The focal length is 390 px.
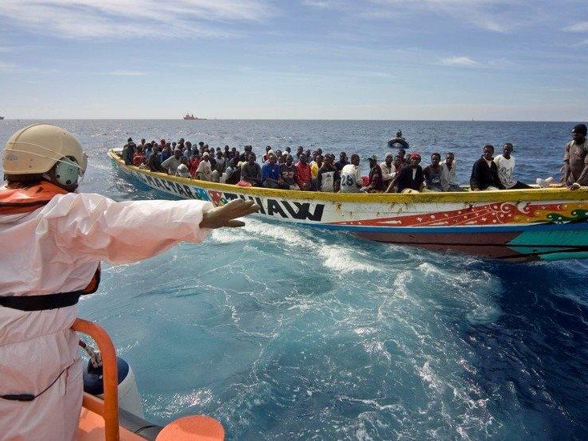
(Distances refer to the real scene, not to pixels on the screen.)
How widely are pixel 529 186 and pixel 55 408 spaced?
7.99 meters

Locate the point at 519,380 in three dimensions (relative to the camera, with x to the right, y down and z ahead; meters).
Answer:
(2.62, 1.86, 4.43)

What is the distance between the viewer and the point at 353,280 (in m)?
7.04

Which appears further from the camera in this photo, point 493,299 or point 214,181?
point 214,181

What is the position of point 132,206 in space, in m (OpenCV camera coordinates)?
(-0.62, -0.06, 1.56)

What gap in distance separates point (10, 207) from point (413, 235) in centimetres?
727

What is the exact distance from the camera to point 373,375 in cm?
452

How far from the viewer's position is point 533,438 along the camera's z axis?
3.67 meters

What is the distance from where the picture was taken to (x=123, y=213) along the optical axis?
4.96 feet

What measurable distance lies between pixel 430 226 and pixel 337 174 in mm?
3603

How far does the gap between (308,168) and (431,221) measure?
448 centimetres

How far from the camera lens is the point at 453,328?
5478mm

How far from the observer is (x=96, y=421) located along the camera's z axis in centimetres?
214

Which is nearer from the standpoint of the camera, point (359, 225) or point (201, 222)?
point (201, 222)

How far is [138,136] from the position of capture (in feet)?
218

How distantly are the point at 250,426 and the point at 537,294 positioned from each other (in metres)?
5.33

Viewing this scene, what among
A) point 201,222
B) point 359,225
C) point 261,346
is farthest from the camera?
point 359,225

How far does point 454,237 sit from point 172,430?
6955mm

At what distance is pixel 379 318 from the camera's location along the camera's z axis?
18.8 feet

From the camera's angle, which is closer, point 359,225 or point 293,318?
point 293,318

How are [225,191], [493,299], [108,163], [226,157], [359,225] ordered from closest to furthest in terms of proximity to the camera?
[493,299]
[359,225]
[225,191]
[226,157]
[108,163]

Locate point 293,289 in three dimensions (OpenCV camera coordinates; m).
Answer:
(0.00, 1.21, 6.86)

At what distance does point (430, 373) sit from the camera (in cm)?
454
